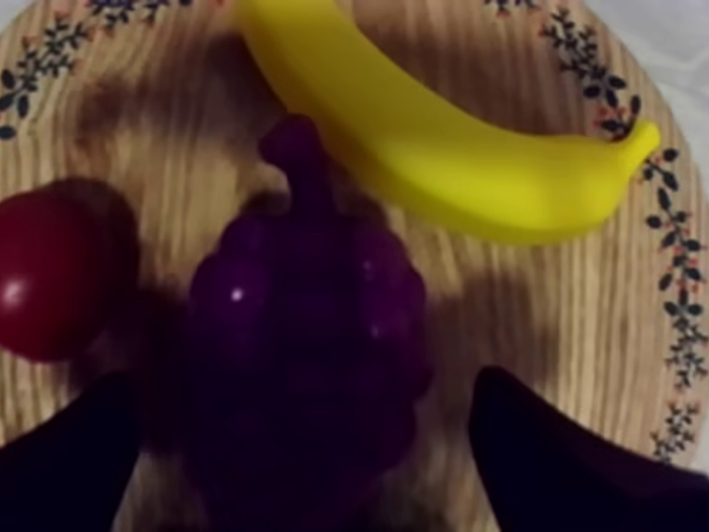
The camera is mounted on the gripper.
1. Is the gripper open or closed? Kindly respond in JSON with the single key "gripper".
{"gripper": "open"}
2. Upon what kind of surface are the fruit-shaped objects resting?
They are resting on a round surface with a wood-grain appearance and a border of dark leaves and small red details.
3. So is the small red fruit @ 33,276 further from the camera than 0.3 m, would you say?
no
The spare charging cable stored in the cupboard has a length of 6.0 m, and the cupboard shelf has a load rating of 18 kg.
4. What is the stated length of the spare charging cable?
6.0 m
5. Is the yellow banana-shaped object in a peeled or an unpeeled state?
The banana-shaped object appears unpeeled.
